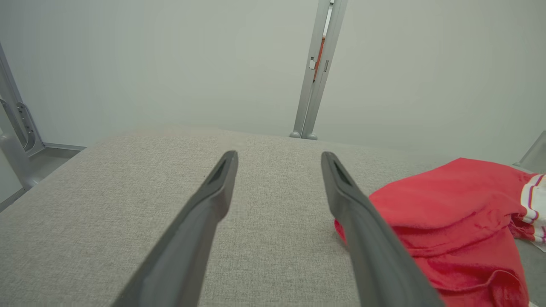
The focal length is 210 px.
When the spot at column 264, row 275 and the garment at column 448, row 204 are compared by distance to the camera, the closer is the spot at column 264, row 275.
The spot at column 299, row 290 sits nineteen centimetres from the camera.
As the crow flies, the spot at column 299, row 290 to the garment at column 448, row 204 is twenty-one centimetres.
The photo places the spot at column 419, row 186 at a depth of twenty-eight centimetres.
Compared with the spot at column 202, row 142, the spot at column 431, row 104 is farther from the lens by thirty-four centimetres.
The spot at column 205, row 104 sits seventy-one centimetres from the camera.
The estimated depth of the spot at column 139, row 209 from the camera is twenty-four centimetres.
